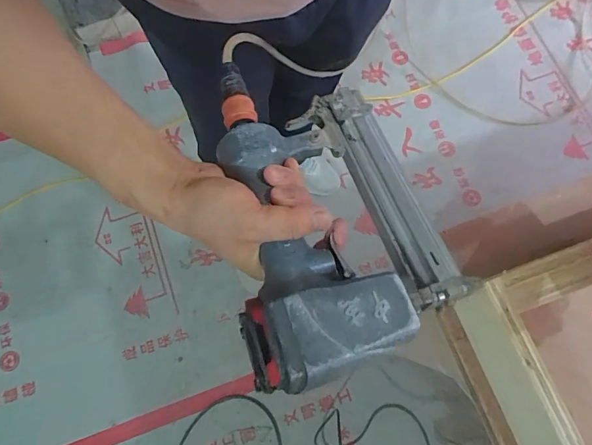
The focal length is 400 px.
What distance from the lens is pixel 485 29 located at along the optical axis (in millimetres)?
1355

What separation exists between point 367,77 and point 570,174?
677 mm

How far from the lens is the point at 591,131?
1.252 m

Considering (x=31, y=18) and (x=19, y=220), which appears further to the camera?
(x=19, y=220)

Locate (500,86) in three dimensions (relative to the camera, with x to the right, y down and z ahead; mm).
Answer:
(658, -437, 1307)

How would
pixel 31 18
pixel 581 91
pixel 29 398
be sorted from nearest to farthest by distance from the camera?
pixel 31 18
pixel 29 398
pixel 581 91

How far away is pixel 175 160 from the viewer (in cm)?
29.8

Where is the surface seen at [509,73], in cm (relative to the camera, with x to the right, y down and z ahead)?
(68.9, -48.1, 131.4)

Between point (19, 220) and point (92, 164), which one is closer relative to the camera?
point (92, 164)

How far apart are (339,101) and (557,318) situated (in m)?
0.274

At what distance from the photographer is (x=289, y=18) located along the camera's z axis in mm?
473

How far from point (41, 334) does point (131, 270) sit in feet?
0.892

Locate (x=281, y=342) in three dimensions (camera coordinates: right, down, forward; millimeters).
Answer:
(-9, 71, 235)

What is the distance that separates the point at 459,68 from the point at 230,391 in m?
1.210

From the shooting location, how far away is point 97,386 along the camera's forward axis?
3.301 feet

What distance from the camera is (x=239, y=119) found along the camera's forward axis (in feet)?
1.124

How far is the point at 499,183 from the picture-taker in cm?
121.0

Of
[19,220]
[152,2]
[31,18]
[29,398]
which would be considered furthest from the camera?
[19,220]

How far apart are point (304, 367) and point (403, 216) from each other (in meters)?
0.143

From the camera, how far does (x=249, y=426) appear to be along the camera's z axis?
100.6cm

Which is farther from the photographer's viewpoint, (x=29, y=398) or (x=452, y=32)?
(x=452, y=32)

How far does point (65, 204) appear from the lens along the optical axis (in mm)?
1119

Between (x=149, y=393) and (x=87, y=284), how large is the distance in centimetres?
34.3
